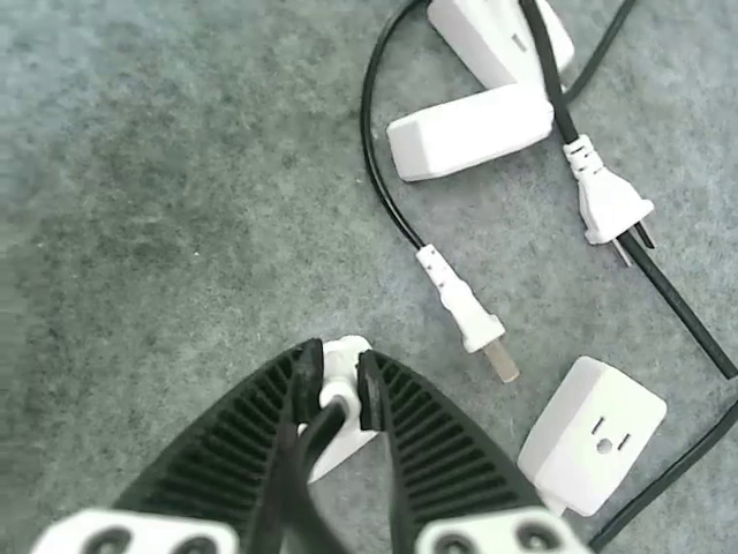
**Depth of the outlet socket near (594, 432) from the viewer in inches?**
7

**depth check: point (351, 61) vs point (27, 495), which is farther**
point (351, 61)

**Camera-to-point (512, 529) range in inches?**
3

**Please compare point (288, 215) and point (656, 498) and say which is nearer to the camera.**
point (288, 215)

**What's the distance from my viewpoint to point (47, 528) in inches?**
6

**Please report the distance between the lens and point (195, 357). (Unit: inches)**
7

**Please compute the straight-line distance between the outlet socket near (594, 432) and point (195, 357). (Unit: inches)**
5

